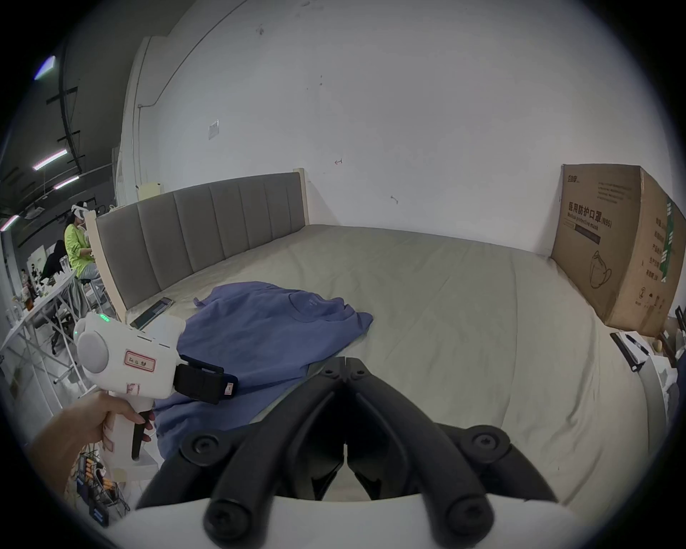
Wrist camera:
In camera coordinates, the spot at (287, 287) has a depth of 55 cm.
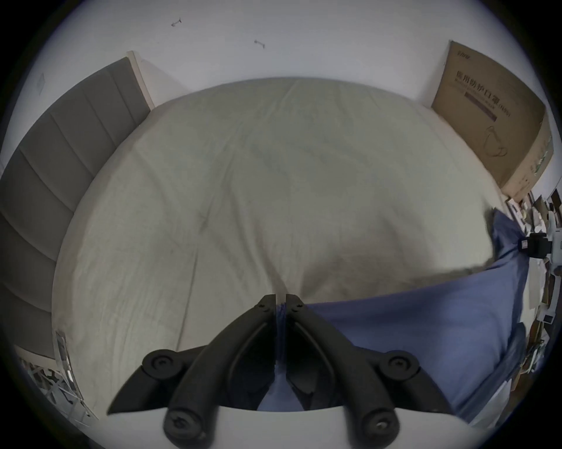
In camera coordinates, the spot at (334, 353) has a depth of 5 cm.
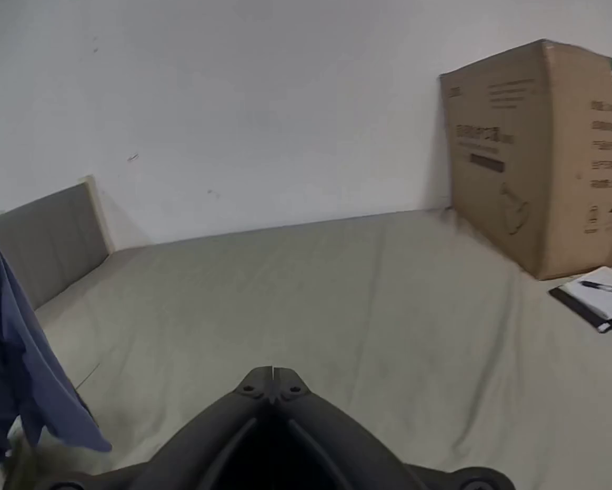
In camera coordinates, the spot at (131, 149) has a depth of 108 cm.
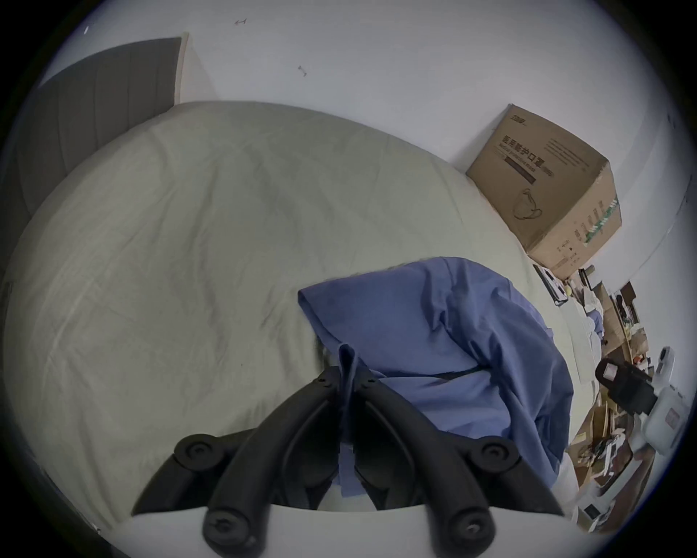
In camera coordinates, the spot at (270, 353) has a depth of 14 cm.
